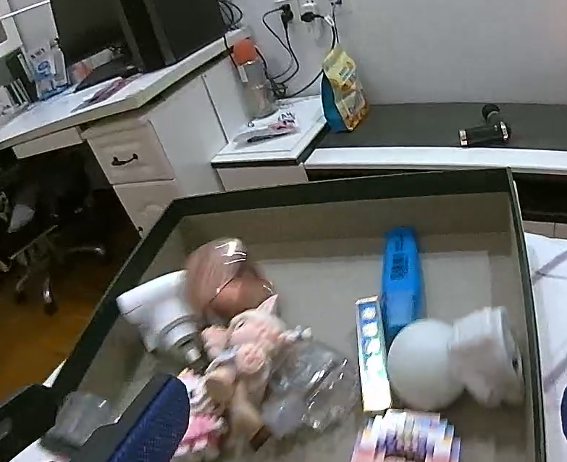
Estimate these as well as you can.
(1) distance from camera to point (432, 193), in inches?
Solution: About 12 in.
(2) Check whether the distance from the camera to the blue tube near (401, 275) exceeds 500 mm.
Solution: No
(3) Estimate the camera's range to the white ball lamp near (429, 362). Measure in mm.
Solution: That's 201 mm.
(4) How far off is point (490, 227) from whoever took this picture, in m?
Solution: I'd say 0.30 m.
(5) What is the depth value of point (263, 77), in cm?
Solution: 136 cm.
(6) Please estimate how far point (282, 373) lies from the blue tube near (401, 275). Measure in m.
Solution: approx 0.10 m
